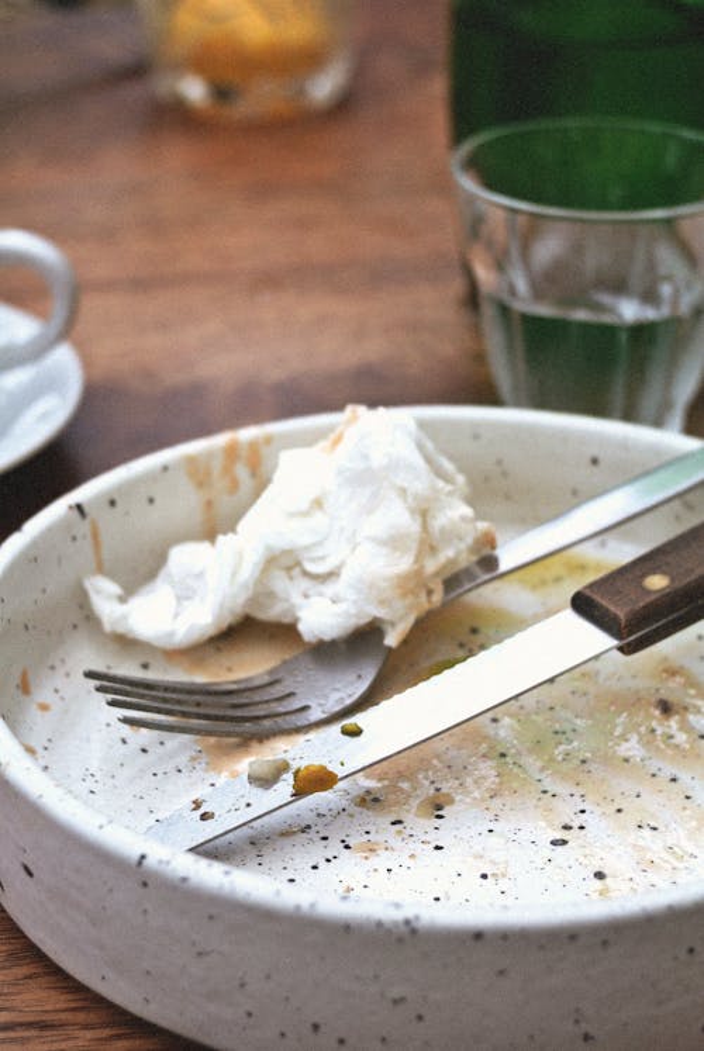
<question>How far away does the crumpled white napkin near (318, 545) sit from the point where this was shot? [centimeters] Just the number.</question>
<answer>52.2</answer>
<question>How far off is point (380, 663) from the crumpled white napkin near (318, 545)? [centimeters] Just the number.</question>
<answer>3.5</answer>
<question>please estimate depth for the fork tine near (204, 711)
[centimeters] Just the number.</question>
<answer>49.3</answer>
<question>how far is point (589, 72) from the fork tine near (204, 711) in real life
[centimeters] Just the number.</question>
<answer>29.9</answer>
